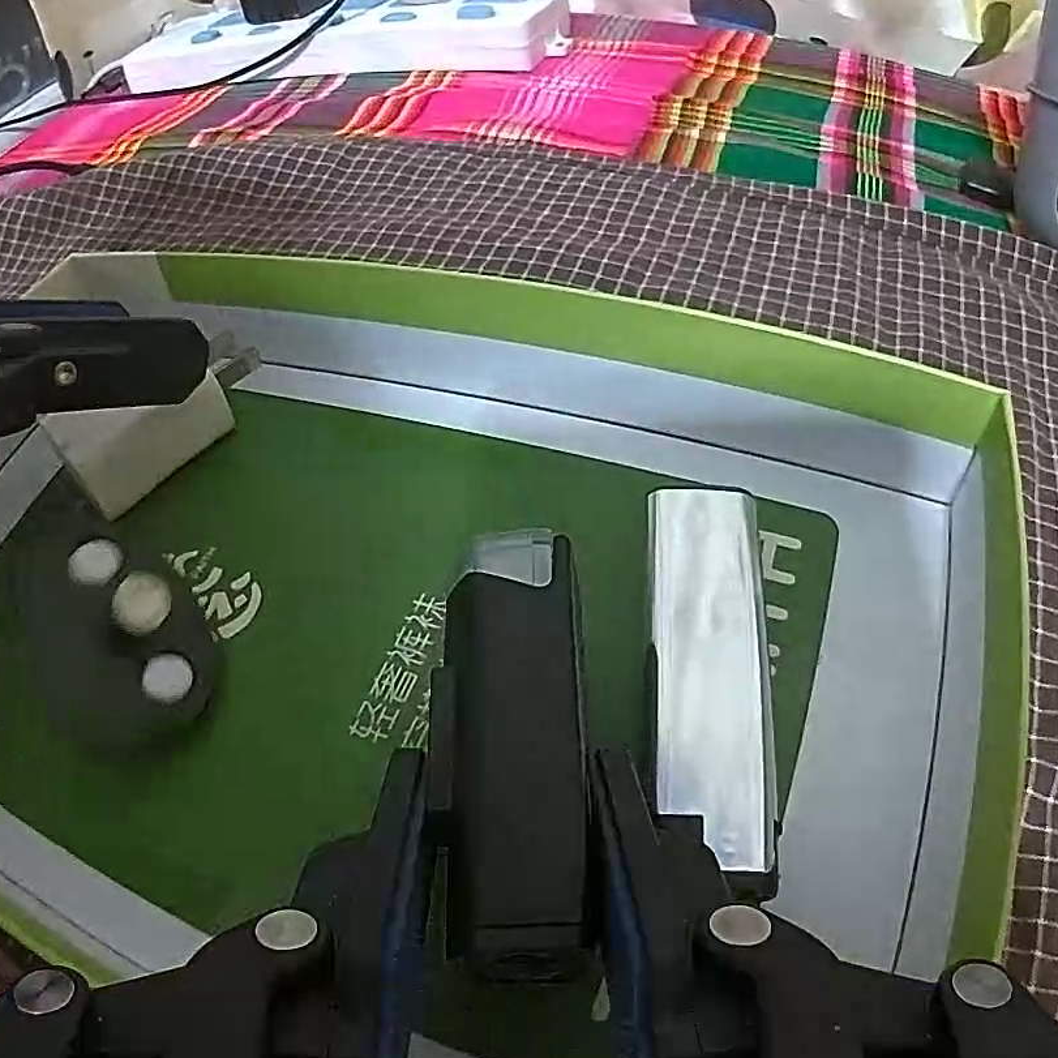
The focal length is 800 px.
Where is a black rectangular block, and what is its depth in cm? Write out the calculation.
Location: (517, 742)
Edge pixels: (429, 756), (589, 756)
Apparent size = 589 - 429 = 160 px
True size ≈ 2.2 cm
Distance = focal length * true size / apparent size = 800 * 2.2 / 160 = 11.0 cm
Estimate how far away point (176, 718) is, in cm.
13.2
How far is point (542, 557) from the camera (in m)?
0.13
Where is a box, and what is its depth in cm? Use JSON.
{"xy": [1010, 609], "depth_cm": 10.7}
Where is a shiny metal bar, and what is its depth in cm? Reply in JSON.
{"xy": [710, 675], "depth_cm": 12.9}
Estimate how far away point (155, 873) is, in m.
0.13
